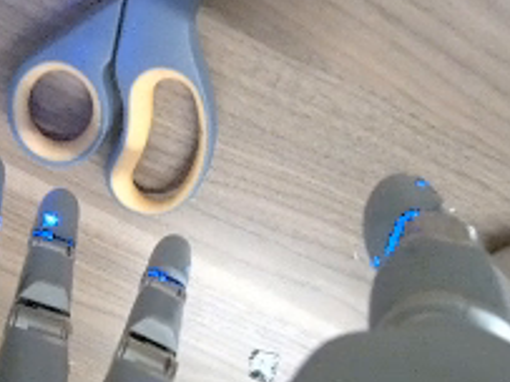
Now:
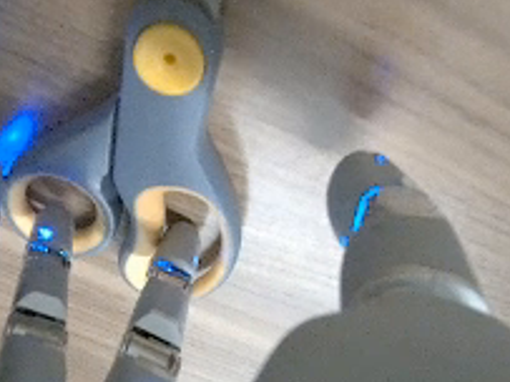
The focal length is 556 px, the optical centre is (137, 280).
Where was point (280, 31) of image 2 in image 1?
out of view
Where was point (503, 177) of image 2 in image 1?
[415, 73]
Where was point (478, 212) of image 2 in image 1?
[399, 110]
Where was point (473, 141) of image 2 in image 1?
[391, 40]
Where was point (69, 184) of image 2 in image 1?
[71, 82]
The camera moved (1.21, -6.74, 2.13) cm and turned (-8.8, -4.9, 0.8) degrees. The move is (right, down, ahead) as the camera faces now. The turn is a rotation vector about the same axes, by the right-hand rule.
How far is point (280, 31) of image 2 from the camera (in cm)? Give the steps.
Match in image 1: out of view, so can't triangulate
Estimated depth ~ 12.8 cm
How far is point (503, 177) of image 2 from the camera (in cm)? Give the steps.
Match in image 1: (415, 73)
Lens distortion: small, but non-square pixels can throw off triangulation
Estimated depth ~ 14.4 cm
